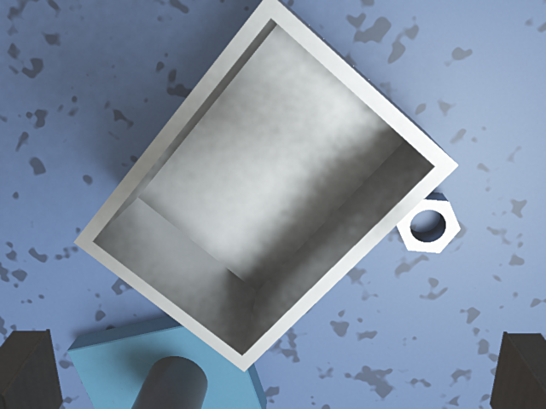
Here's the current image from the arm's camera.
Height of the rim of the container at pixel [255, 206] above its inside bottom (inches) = 1.7
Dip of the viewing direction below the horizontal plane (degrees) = 70
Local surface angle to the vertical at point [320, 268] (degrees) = 0
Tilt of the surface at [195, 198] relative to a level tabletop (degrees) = 0
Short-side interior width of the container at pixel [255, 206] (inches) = 2.3
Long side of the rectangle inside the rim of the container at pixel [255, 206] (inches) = 3.3
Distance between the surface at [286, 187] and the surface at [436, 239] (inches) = 2.2
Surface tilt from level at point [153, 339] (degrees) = 0
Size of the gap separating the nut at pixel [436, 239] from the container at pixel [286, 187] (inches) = 0.5
